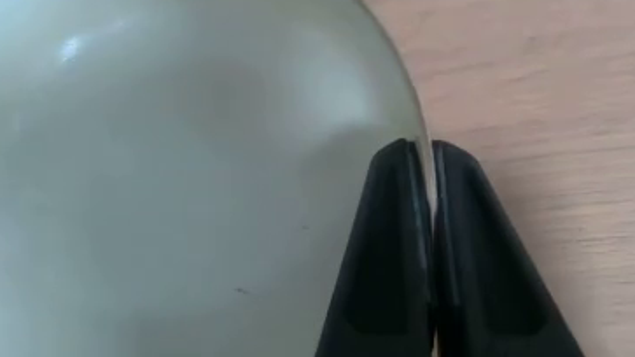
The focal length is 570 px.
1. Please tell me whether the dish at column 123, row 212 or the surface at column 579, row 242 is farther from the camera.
dish at column 123, row 212
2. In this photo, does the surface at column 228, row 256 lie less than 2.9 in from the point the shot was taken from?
no
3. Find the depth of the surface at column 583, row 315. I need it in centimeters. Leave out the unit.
12.3
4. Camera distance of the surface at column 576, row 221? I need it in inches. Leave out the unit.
5.0
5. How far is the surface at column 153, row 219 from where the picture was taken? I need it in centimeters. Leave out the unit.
16.5
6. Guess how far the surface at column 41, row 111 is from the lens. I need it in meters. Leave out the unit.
0.178
